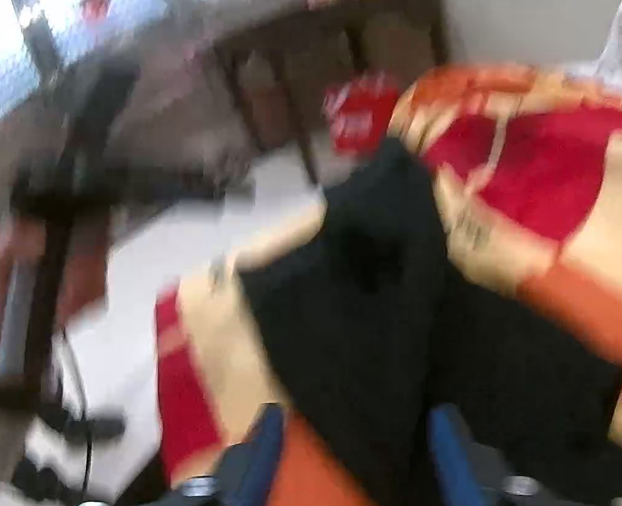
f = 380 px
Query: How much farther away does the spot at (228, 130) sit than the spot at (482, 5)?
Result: approx. 1013 mm
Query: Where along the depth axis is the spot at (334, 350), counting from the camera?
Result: approx. 239 mm
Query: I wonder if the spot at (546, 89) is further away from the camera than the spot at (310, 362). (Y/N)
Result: Y
